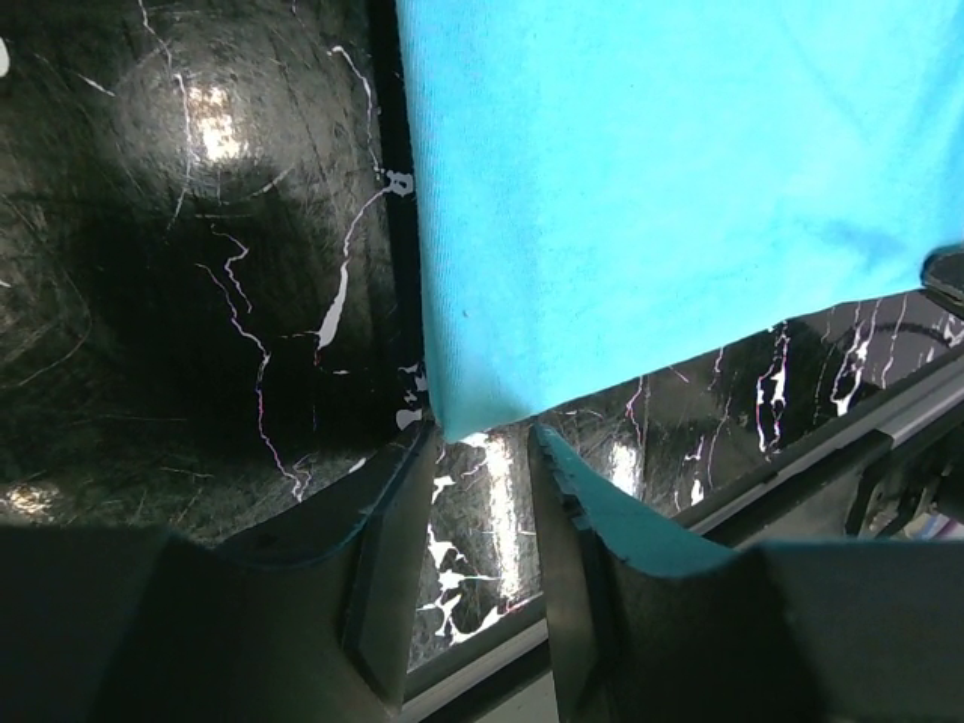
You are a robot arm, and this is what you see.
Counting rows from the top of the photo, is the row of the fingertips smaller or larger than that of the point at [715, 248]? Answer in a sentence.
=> The row number is larger for the fingertips.
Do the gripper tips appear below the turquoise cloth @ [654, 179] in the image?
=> Yes.
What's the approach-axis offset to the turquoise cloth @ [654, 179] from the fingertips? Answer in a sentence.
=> The gripper's remaining advance to be level with the turquoise cloth is 5cm.
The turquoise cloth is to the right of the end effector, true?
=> Yes
